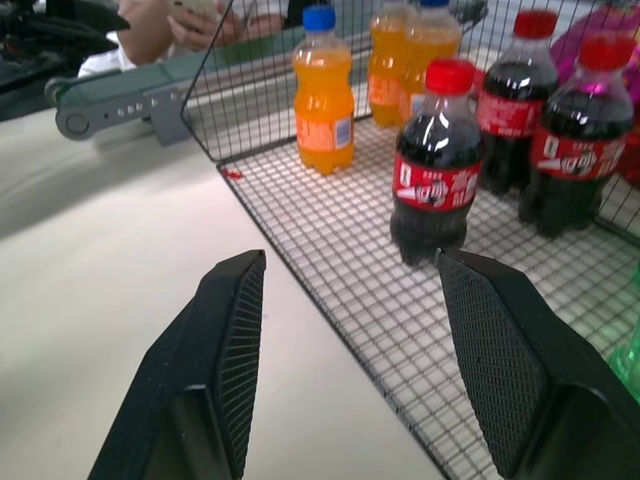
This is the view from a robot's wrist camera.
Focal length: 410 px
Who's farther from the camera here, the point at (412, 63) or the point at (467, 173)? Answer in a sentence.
The farther one is the point at (412, 63).
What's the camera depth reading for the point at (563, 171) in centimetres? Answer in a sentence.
It's about 31.4 centimeters away.
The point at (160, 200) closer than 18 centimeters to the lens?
no
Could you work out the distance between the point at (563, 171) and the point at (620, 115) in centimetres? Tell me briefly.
5.0 centimeters or so.
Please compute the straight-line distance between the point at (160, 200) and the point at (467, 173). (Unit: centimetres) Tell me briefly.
Straight line: 30.7 centimeters.
